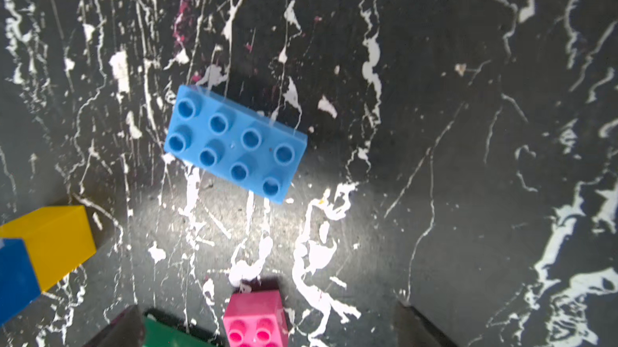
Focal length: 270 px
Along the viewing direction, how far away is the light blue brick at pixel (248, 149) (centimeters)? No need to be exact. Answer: About 12 cm from the camera.
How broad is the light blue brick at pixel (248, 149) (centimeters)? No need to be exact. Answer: It measures about 3 cm.
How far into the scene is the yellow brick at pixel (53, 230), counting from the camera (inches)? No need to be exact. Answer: 6 in from the camera.
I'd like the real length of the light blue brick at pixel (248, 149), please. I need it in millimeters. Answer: Roughly 63 mm.
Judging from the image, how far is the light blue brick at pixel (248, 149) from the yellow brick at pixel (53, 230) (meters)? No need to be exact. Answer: They're about 0.12 m apart.
